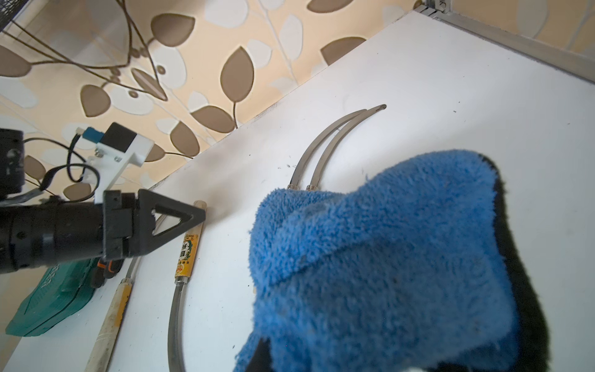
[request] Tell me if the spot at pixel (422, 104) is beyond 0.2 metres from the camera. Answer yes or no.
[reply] yes
